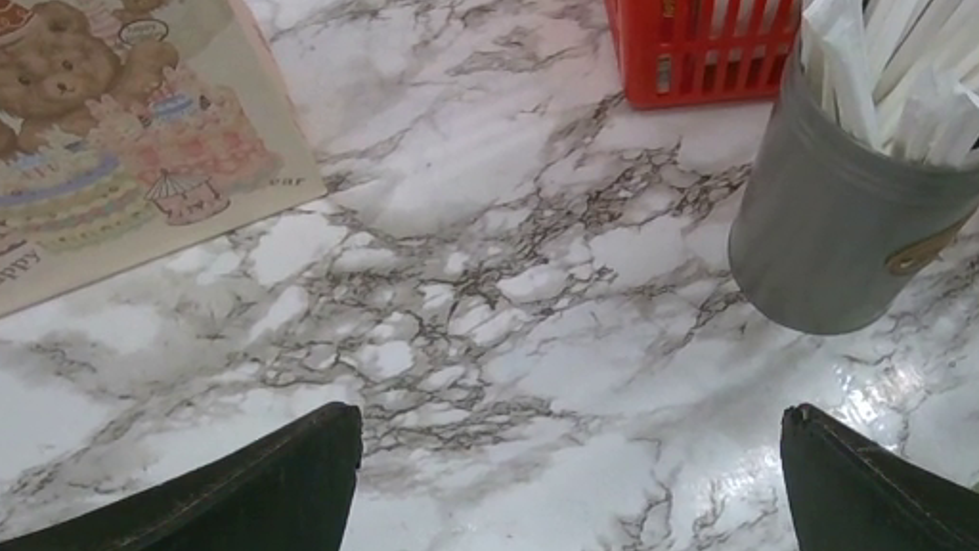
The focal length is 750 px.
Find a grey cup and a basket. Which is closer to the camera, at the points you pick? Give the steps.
Grey cup: pixel (838, 222), depth ≈ 33.8 cm
Basket: pixel (702, 0), depth ≈ 40.1 cm
Depths: 33.8 < 40.1
Answer: grey cup
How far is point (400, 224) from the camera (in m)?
0.455
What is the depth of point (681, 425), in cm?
40.7
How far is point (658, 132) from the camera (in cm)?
48.9
